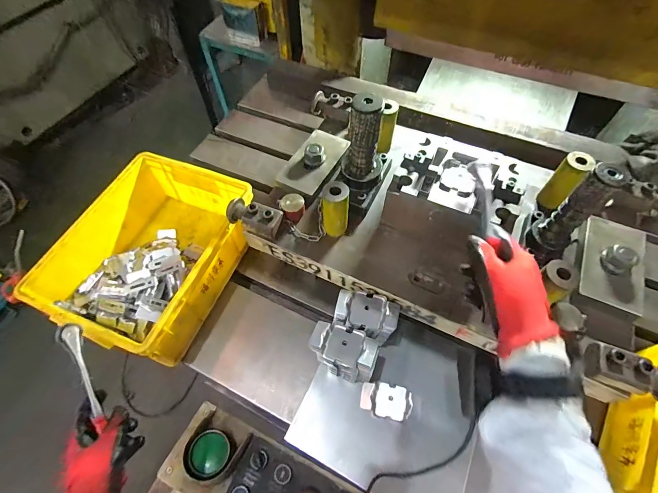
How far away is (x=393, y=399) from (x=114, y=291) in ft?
1.633

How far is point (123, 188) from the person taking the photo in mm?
659

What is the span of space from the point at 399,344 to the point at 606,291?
31.4 centimetres

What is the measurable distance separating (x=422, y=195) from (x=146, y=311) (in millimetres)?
476

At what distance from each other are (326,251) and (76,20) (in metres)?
2.484

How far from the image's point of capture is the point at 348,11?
0.915 feet

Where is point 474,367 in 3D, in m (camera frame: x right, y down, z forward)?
(0.151, 0.126, 0.363)

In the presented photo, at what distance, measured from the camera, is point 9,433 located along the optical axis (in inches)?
54.29

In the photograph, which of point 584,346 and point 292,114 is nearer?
point 584,346

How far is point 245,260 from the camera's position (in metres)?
0.710

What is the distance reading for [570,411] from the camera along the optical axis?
30.0cm

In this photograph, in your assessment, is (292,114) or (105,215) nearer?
(105,215)

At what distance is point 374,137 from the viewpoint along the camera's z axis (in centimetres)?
51.4

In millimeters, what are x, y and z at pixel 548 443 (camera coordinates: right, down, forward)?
(182, 164, 292)

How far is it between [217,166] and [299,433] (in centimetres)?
63.3

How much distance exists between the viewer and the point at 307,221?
0.589m

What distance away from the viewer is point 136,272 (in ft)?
1.986

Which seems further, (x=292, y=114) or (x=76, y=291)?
(x=292, y=114)

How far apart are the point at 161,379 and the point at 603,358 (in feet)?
5.578

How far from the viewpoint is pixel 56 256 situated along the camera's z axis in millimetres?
578

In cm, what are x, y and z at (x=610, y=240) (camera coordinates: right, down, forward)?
(42.8, -1.0, 53.3)

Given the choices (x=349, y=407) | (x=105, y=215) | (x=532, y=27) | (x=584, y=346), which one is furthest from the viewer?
(x=105, y=215)

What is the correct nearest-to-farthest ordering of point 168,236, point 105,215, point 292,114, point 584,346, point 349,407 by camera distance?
point 584,346, point 349,407, point 105,215, point 168,236, point 292,114
